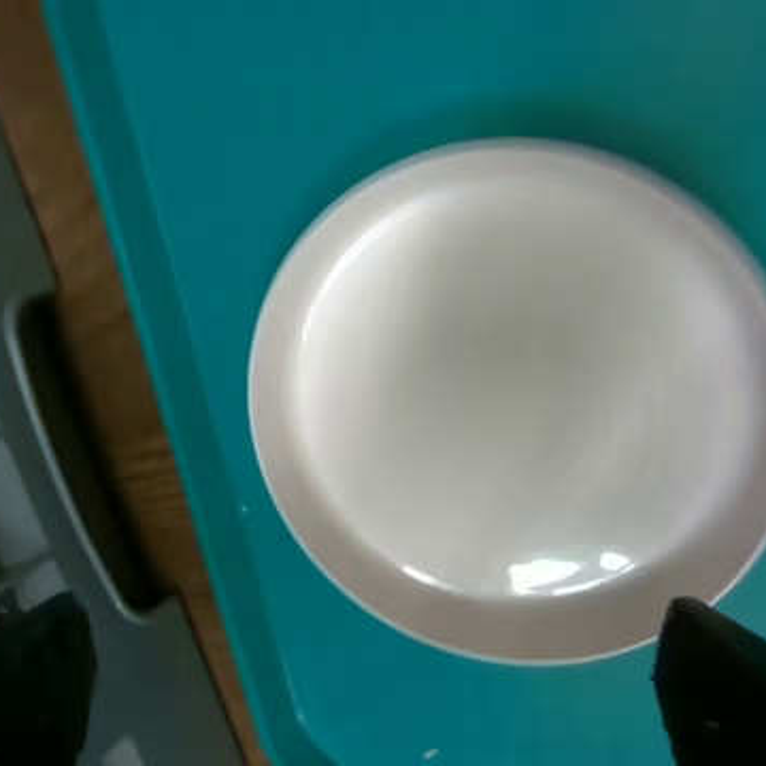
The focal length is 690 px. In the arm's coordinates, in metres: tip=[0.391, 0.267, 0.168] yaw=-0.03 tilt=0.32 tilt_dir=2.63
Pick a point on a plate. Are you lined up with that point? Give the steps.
Plate: pixel (528, 394)
Going straight down, the gripper lands at: (506, 354)
Offset right in the picture: about 0.008 m
Offset up in the picture: about -0.015 m
Picture right, in the arm's axes = (cos(yaw), sin(yaw)) = (cos(-0.03), sin(-0.03)) = (1.000, -0.030)
Picture up, in the arm's axes = (-sin(yaw), cos(yaw)) = (0.030, 1.000)
Move = offset right * picture right + offset up * picture up = 0.008 * (1.000, -0.030) + (-0.015) * (0.030, 1.000) = (0.008, -0.015) m
New position = tip + move = (0.391, 0.267) + (0.008, -0.015) = (0.399, 0.252) m
Length of the move = sqrt(0.008^2 + (-0.015)^2) = 0.017 m
Lined up (within 0.02 m)? 0.017 < 0.02, so yes
